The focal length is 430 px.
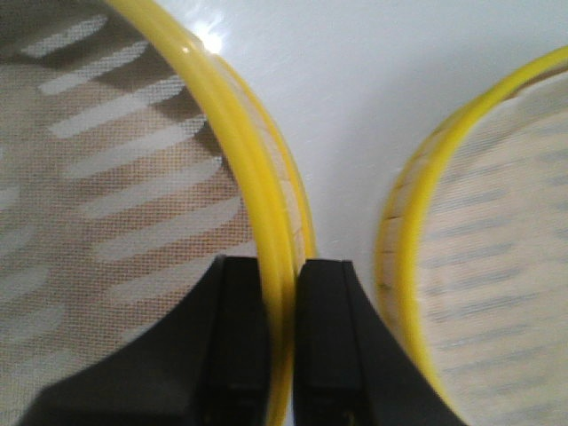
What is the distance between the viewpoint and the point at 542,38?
26.0 centimetres

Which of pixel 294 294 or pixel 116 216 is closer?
pixel 294 294

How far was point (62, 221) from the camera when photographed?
179mm

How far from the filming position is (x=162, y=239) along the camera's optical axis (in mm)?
171

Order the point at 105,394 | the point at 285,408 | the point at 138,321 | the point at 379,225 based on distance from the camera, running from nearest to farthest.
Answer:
the point at 105,394
the point at 285,408
the point at 138,321
the point at 379,225

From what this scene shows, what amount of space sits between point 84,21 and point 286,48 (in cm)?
13.1

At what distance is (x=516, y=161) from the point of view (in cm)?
22.5

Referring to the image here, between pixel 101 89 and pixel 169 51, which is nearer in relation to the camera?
pixel 169 51

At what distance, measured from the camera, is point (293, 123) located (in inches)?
10.26

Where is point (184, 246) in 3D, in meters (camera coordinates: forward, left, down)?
(0.169, 0.039, 0.021)

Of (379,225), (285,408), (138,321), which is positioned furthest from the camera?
(379,225)

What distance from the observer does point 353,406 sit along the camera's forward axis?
72mm

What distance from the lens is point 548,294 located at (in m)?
0.219

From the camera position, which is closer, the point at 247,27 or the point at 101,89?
the point at 101,89

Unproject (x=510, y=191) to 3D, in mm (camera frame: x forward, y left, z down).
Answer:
(224, -115, -1)

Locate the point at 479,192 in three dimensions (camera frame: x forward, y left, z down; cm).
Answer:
(22.4, -10.0, -0.1)

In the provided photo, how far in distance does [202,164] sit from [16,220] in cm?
8.2

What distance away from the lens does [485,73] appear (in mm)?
260

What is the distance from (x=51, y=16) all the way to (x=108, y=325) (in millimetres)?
118

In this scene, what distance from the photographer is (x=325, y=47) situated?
0.265 m

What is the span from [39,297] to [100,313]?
2.8cm

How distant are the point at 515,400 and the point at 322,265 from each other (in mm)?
168
